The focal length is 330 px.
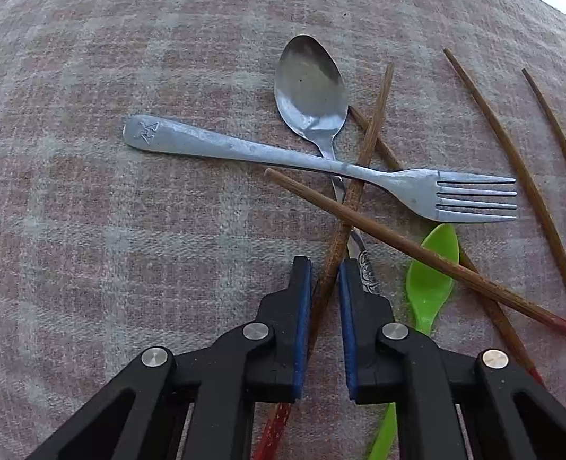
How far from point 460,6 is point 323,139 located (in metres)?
0.172

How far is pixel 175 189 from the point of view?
0.428 ft

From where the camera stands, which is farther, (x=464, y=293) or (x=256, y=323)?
(x=464, y=293)

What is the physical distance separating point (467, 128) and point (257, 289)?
5.48 inches

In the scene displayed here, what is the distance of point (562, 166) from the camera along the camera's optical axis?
162 mm

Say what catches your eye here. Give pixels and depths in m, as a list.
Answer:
- pink checked cloth (56,116): 0.128 m
- green plastic spoon (430,275): 0.133 m
- metal spoon (310,84): 0.142 m
- metal fork (321,163): 0.133 m

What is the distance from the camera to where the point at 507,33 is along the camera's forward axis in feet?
0.586

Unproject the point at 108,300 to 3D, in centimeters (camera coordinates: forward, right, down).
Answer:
(11.9, -7.2, 3.1)

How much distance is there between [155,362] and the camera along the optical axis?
71 millimetres

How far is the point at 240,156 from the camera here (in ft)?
0.437

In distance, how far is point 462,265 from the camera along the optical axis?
14.0 cm

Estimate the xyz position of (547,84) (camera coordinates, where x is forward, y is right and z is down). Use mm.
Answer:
(175, 207, -109)

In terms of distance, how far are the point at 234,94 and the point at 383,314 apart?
113 mm

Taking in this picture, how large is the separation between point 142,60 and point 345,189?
11.8cm

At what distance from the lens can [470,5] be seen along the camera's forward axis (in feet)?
0.584

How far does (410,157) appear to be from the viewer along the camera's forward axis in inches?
5.76

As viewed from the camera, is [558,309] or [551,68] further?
[551,68]

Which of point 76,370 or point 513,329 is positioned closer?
point 76,370
